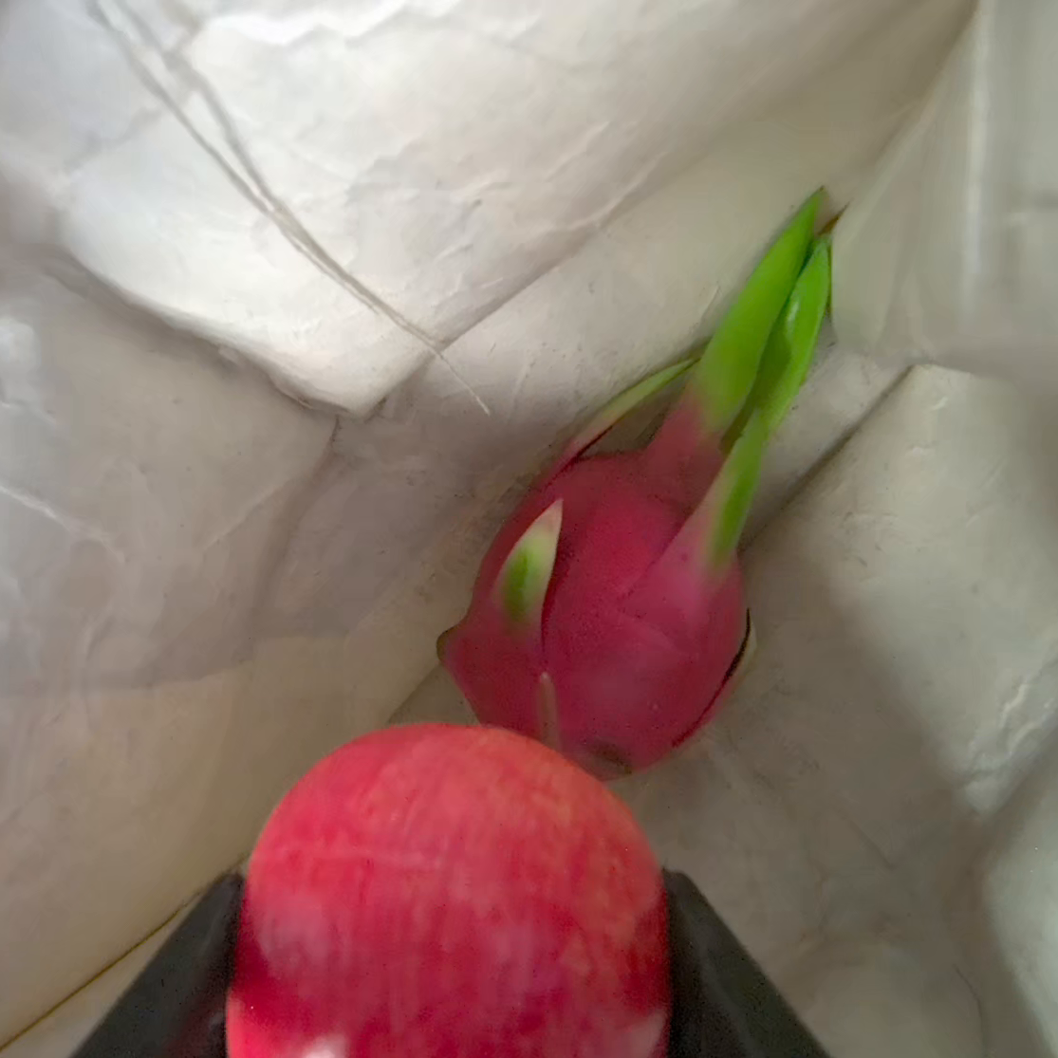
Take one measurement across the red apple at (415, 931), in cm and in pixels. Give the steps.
Real span ~ 5.3 cm
Edge pixels: (239, 931), (665, 931)
Span in pixels = 665 - 239 = 426 px
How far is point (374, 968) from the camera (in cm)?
7.2
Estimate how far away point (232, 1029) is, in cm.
7.9
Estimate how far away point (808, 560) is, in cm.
21.6
